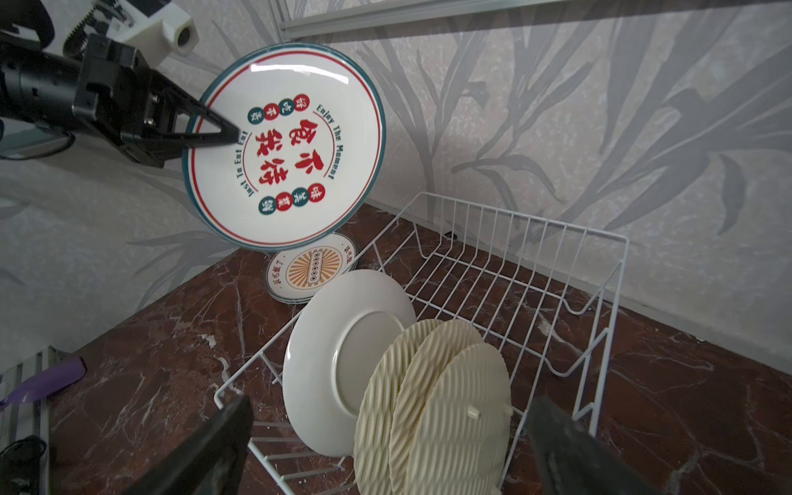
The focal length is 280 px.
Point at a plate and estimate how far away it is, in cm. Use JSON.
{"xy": [276, 188], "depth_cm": 27.5}
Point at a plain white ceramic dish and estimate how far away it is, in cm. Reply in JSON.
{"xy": [359, 313], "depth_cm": 32.0}
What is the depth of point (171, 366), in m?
0.49
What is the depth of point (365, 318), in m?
0.32
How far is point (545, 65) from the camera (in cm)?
38.5
